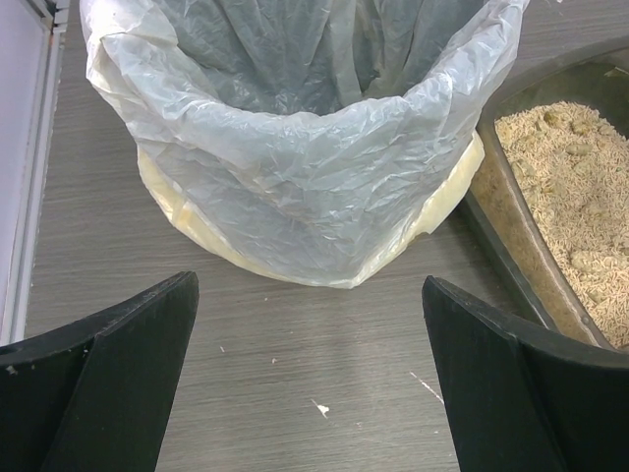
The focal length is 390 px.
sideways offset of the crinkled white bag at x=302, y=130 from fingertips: Left 0.1in
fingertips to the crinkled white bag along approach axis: 2.3in
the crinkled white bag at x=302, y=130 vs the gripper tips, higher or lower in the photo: Higher
